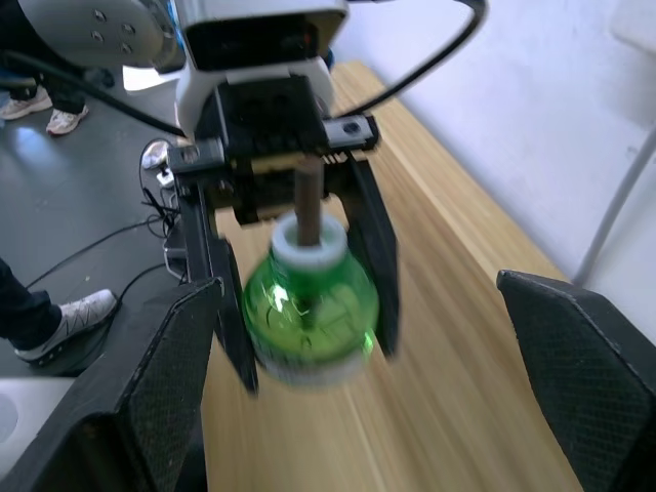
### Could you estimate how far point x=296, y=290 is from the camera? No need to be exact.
It's roughly 11 centimeters from the lens.

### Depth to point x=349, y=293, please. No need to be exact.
12 centimeters or so.

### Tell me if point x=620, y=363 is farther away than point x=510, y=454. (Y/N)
N

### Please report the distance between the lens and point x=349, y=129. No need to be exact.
Around 15 centimeters.

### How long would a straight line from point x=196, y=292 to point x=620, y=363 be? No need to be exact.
Roughly 8 centimeters in a straight line.

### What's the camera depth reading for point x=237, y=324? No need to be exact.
It's 12 centimeters away.

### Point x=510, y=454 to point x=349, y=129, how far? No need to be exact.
20 centimeters

